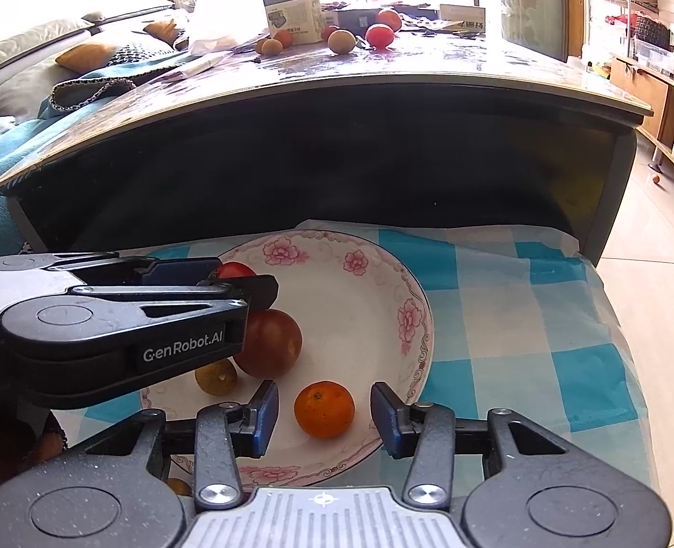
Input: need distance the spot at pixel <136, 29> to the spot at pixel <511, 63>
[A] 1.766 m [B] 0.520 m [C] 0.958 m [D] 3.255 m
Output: [A]
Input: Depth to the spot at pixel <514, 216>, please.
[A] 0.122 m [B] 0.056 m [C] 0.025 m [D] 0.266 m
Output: [D]
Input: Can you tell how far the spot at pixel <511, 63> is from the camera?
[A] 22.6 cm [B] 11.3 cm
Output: [A]
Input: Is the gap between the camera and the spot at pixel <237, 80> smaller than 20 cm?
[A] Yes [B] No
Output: [B]
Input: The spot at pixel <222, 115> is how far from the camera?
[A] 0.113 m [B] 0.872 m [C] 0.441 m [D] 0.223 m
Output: [D]
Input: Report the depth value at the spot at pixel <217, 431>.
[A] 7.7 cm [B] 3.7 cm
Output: [A]
